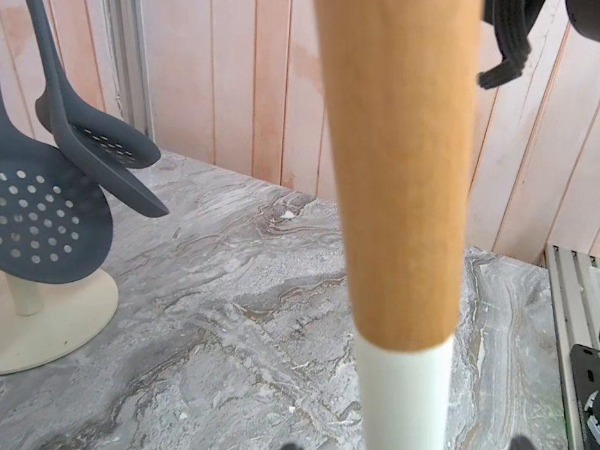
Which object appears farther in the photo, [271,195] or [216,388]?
[271,195]

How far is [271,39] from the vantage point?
2.222ft

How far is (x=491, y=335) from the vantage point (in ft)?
1.507

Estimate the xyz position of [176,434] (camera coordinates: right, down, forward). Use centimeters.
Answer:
(-8.9, 15.2, 37.3)

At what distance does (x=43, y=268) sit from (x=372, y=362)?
33.3 cm

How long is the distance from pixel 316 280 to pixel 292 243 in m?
0.076

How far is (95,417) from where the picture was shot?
387 millimetres

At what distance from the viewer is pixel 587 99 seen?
514mm

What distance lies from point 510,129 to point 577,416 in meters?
0.374

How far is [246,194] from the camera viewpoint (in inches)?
26.70

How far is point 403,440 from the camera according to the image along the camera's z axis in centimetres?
6.9

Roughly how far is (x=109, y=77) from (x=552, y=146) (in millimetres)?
690

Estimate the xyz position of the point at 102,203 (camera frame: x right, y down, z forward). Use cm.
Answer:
(-15.0, -1.7, 39.7)

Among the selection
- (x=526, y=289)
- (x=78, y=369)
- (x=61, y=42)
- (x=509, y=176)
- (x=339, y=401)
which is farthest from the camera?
(x=61, y=42)

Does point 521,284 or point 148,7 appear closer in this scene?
point 521,284

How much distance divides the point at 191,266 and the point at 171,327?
3.53 inches

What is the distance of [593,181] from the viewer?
0.554 m

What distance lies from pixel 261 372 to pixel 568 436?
11.57 inches

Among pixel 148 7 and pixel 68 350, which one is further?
pixel 148 7

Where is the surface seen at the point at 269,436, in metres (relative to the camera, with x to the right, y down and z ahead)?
(-0.020, 0.160, 0.369)

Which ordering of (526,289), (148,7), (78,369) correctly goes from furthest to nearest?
(148,7)
(526,289)
(78,369)

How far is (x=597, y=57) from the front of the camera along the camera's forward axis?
489mm

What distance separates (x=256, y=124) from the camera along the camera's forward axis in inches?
29.59
